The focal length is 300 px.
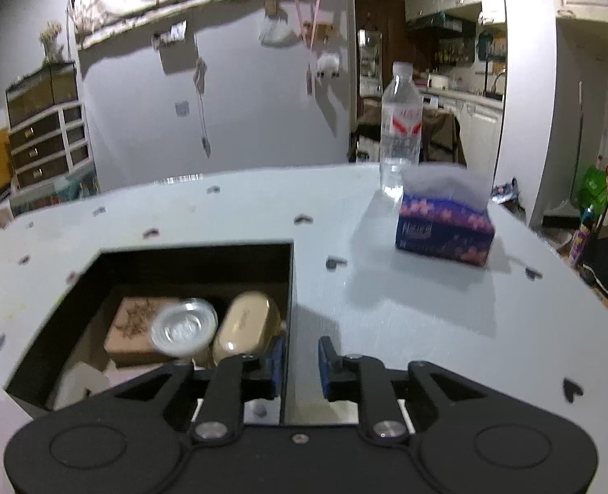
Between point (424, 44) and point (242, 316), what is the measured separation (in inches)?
141.40

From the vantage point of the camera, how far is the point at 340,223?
16.54 inches

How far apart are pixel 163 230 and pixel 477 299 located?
429mm

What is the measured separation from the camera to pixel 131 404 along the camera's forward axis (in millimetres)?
56

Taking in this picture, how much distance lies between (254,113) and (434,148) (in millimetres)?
721

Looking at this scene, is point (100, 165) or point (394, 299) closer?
point (394, 299)

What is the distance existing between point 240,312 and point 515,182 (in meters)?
1.798

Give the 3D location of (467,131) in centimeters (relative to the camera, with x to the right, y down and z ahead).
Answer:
(118.5, -86.1, 186.7)

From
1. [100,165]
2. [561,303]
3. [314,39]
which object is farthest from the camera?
[100,165]

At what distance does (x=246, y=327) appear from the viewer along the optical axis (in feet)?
0.672

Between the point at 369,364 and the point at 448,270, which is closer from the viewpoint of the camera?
the point at 369,364

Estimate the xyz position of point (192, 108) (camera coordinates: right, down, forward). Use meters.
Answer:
(-0.436, -0.555, 1.056)

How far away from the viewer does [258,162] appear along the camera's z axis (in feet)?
3.910

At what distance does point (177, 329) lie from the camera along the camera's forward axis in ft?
0.699

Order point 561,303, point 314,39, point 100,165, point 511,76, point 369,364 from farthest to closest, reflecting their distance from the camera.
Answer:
1. point 511,76
2. point 100,165
3. point 314,39
4. point 561,303
5. point 369,364

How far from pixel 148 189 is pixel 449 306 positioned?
0.613 m

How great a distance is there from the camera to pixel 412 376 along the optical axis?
0.080 metres

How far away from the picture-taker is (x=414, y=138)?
0.443 metres

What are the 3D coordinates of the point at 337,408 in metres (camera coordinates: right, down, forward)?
(0.023, 0.110, 0.186)

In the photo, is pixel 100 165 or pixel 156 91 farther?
pixel 100 165

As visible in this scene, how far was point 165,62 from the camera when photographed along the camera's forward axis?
935mm

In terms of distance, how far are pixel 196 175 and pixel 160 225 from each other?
0.824 metres

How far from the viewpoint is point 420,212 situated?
32.2 cm
